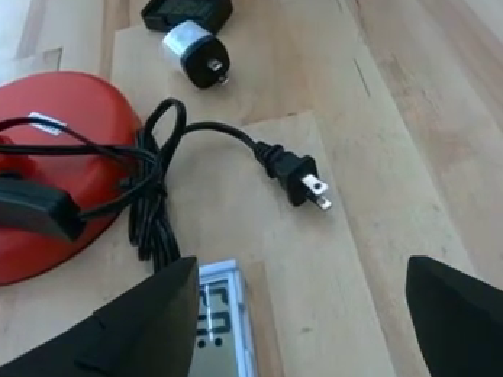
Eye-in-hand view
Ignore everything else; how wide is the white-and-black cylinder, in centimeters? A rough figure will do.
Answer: About 3 centimetres.
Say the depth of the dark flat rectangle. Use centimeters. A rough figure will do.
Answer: About 35 centimetres.
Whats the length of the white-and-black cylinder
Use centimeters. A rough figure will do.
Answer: About 5 centimetres.
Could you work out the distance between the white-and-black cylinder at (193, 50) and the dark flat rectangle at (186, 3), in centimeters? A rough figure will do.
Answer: About 8 centimetres.
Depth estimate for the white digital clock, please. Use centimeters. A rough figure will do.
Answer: About 19 centimetres.
